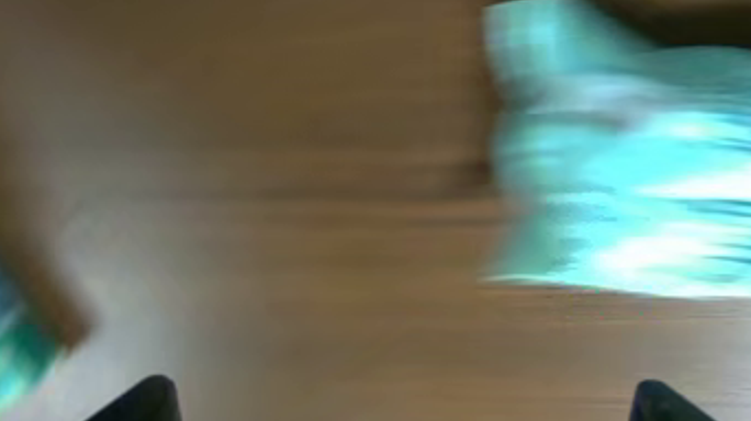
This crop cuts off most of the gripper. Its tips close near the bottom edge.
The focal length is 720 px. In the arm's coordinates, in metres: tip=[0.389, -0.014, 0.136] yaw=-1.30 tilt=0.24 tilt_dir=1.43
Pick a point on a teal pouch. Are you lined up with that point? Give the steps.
Teal pouch: pixel (725, 172)
Where the gripper would land: (504, 119)
Offset right in the picture ≈ 0.064 m
Offset up in the picture ≈ -0.004 m
Picture right, in the arm's axes = (cos(yaw), sin(yaw)) = (cos(-1.30), sin(-1.30)) = (0.267, -0.964)
Picture up, in the arm's axes = (-sin(yaw), cos(yaw)) = (0.964, 0.267)
Move = offset right · picture right + offset up · picture up = 0.064 · (0.267, -0.964) + (-0.004) · (0.964, 0.267) = (0.013, -0.063) m
Goal = tip + move = (0.389, -0.014) + (0.013, -0.063) = (0.402, -0.077) m
Distance to move = √(0.013² + (-0.063)²) = 0.064 m
Lined up (within 0.02 m)? 0.064 ≥ 0.02, so no
